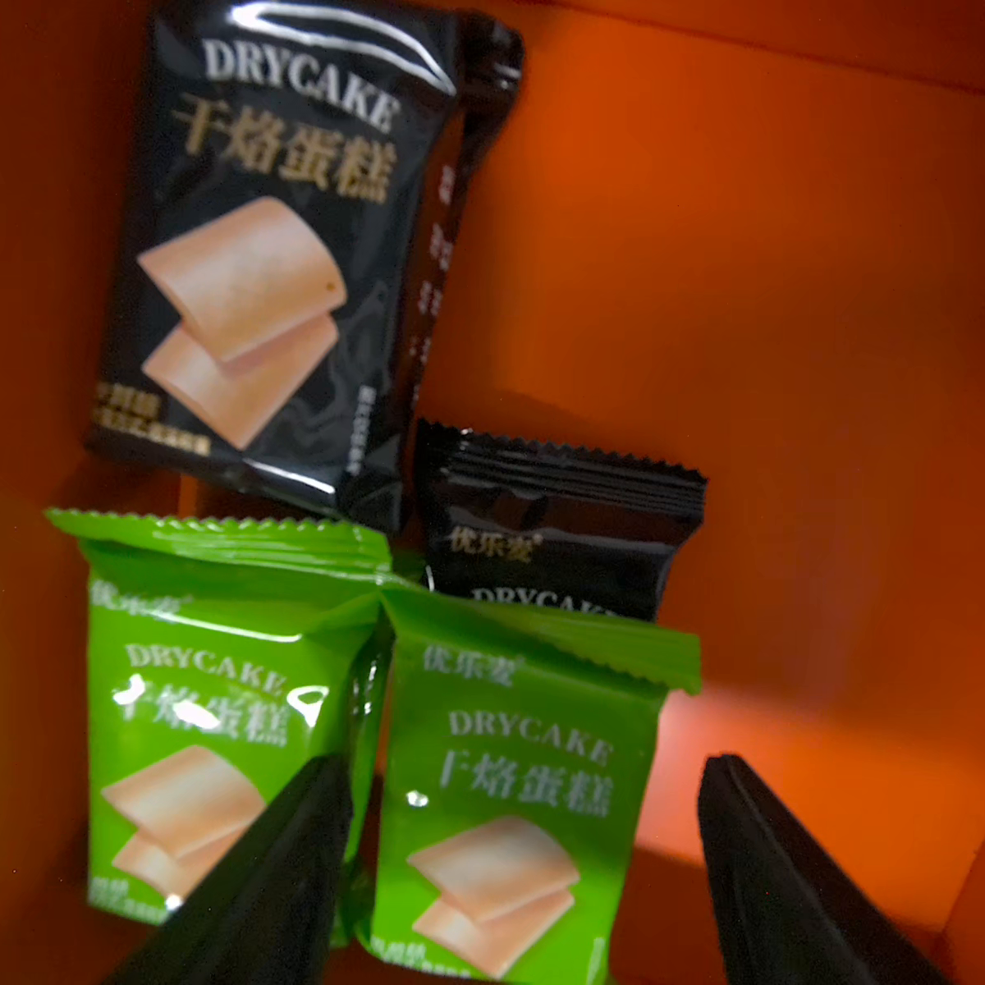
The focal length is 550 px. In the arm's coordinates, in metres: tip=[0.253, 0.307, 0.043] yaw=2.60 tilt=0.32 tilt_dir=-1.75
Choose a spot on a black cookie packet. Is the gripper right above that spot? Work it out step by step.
Black cookie packet: at (552, 524)
Spot straight below the gripper: (504, 791)
Gap right in the picture ≈ 0.007 m
Gap up in the picture ≈ 0.042 m
Picture right, in the arm's axes = (cos(yaw), sin(yaw)) = (cos(2.60), sin(2.60)) = (-0.857, 0.516)
Picture up, in the arm's axes = (-sin(yaw), cos(yaw)) = (-0.516, -0.857)
Move = gap right × picture right + gap up × picture up = 0.007 × (-0.857, 0.516) + 0.042 × (-0.516, -0.857) = (-0.028, -0.032) m
Goal = tip + move = (0.253, 0.307) + (-0.028, -0.032) = (0.225, 0.275) m
Distance to move = √((-0.028)² + (-0.032)²) = 0.043 m
Lined up (within 0.02 m)? 0.043 ≥ 0.02, so no
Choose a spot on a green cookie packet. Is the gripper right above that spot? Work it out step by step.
Green cookie packet: at (529, 692)
Spot straight below the gripper: (504, 791)
Gap right in the picture ≈ 0.005 m
Gap up in the picture ≈ 0.017 m
Picture right, in the arm's axes = (cos(yaw), sin(yaw)) = (cos(2.60), sin(2.60)) = (-0.857, 0.516)
Picture up, in the arm's axes = (-sin(yaw), cos(yaw)) = (-0.516, -0.857)
Move = gap right × picture right + gap up × picture up = 0.005 × (-0.857, 0.516) + 0.017 × (-0.516, -0.857) = (-0.013, -0.012) m
Goal = tip + move = (0.253, 0.307) + (-0.013, -0.012) = (0.240, 0.295) m
Distance to move = √((-0.013)² + (-0.012)²) = 0.018 m
Lined up (within 0.02 m)? 0.018 < 0.02, so yes
